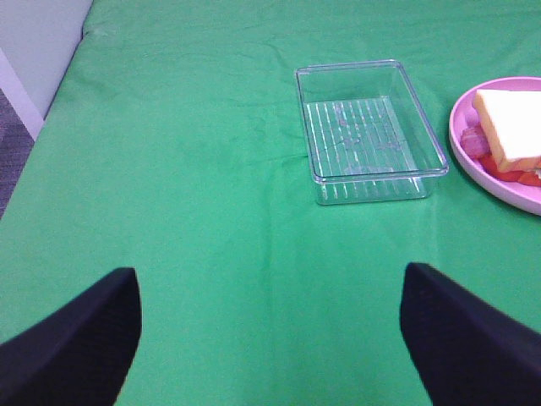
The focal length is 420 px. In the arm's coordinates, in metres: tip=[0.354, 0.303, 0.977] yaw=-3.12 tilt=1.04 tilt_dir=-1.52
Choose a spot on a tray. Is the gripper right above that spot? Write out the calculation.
Tray: at (368, 128)
Spot straight below the gripper: below the picture
Offset right in the picture ~ 0.121 m
Offset up in the picture ~ 0.328 m
Picture right, in the arm's axes = (cos(yaw), sin(yaw)) = (cos(-3.12), sin(-3.12)) = (-1.000, -0.022)
Picture up, in the arm's axes = (-sin(yaw), cos(yaw)) = (0.022, -1.000)
Move = offset right * picture right + offset up * picture up = 0.121 * (-1.000, -0.022) + 0.328 * (0.022, -1.000) = (-0.114, -0.331) m
Target = tip + move = (0.354, 0.303) + (-0.114, -0.331) = (0.240, -0.028) m
Distance to move = sqrt((-0.114)**2 + (-0.331)**2) = 0.350 m
Lined up (within 0.02 m)? 0.350 >= 0.02, so no
